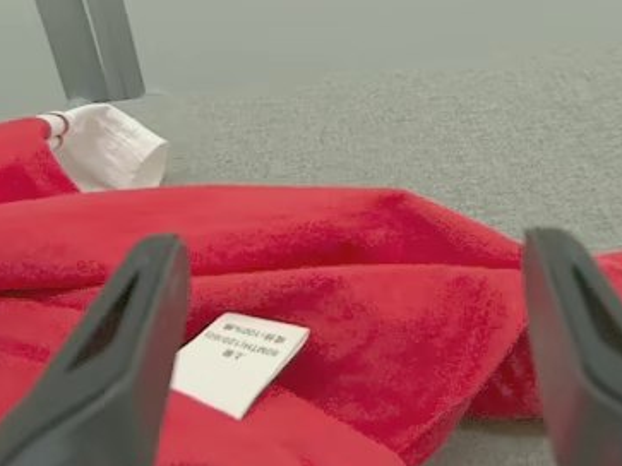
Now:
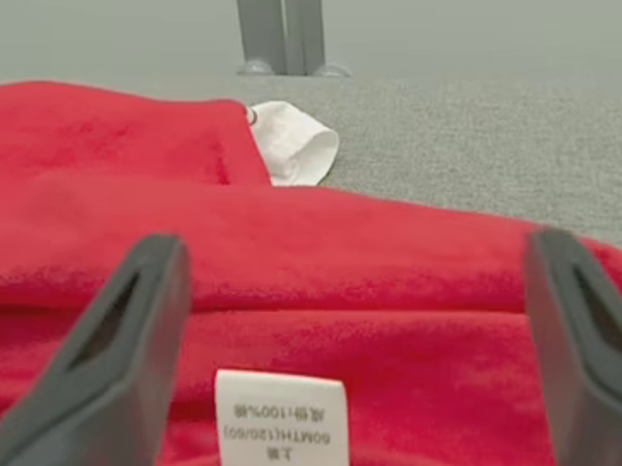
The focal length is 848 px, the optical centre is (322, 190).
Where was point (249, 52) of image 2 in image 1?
[67, 82]
